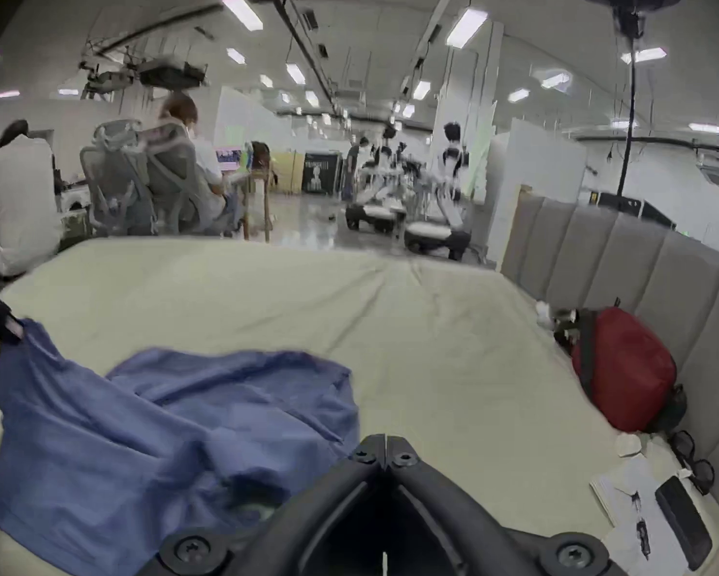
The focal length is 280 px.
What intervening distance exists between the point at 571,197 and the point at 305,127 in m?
6.785

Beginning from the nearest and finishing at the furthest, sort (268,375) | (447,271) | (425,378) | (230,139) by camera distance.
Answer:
(268,375) < (425,378) < (447,271) < (230,139)

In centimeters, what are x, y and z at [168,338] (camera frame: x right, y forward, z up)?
(-33.4, 40.4, -7.7)

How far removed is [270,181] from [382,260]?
1.658m

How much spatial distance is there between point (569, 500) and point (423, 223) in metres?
3.010

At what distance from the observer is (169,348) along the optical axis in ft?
1.243

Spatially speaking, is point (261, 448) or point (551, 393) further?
point (551, 393)

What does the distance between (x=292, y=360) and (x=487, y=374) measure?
314mm

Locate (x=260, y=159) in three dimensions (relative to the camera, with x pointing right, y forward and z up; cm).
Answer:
(-78.3, 193.9, 100.1)

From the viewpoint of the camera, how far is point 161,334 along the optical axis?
1.349ft

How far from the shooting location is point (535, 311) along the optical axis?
690 millimetres

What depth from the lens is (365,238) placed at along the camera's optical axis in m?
3.534

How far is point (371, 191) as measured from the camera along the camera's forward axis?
12.310 ft

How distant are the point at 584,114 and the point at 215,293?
866.1 cm

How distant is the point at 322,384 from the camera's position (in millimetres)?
352

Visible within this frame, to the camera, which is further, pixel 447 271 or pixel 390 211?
pixel 390 211

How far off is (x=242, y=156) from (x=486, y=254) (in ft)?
8.687

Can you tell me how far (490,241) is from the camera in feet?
9.446

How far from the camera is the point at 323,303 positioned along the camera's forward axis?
58.6 centimetres

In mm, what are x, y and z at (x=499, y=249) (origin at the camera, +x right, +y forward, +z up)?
(1583, 2883, 470)

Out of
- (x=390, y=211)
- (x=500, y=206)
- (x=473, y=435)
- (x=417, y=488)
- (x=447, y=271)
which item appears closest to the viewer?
(x=417, y=488)

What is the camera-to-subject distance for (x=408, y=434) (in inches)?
11.51

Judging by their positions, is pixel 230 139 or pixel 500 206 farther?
pixel 230 139
